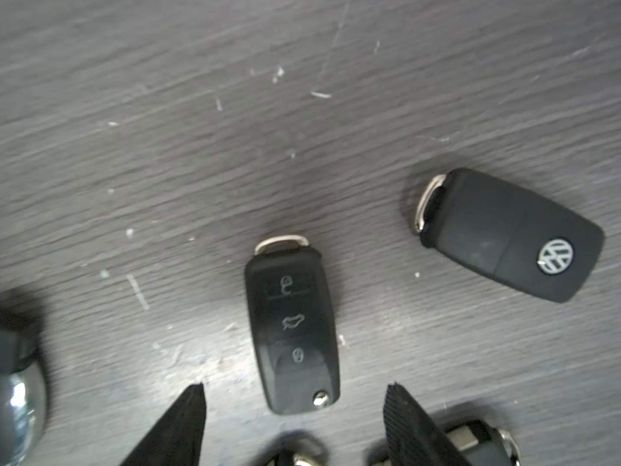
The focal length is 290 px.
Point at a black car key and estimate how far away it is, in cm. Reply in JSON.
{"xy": [288, 295], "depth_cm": 11.1}
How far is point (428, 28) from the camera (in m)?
0.109
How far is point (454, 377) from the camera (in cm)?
13.4
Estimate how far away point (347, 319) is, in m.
0.130
